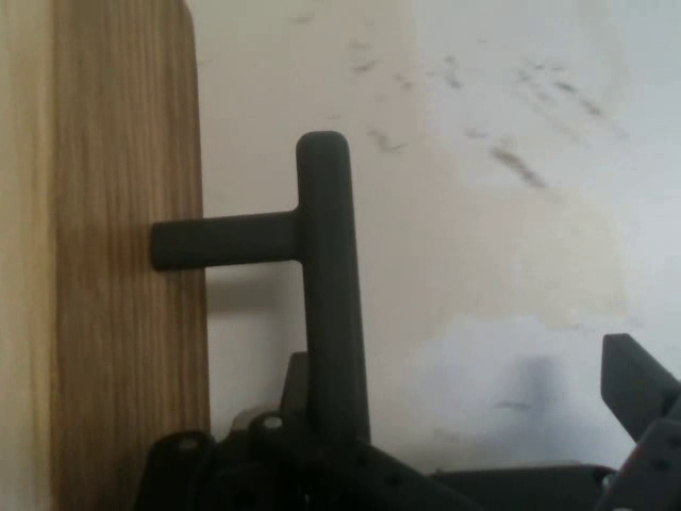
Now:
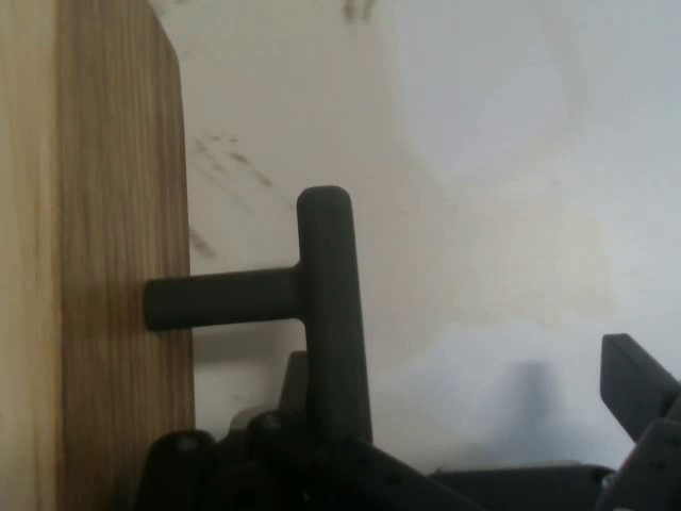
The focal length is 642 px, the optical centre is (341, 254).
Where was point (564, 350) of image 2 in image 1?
out of view
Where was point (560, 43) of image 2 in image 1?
out of view
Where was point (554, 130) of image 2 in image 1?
out of view
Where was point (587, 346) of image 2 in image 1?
out of view
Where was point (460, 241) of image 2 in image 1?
out of view
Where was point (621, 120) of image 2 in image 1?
out of view
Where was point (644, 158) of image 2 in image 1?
out of view
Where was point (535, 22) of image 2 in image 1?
out of view
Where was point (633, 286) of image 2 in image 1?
out of view
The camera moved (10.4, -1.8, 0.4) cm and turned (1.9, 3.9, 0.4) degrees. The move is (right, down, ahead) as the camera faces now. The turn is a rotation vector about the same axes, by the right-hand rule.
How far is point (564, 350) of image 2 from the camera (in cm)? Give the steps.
Match in image 1: out of view, so can't triangulate
Estimated depth ≈ 22.8 cm
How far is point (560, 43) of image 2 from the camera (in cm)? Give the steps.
Match in image 1: out of view, so can't triangulate
Estimated depth ≈ 24.8 cm
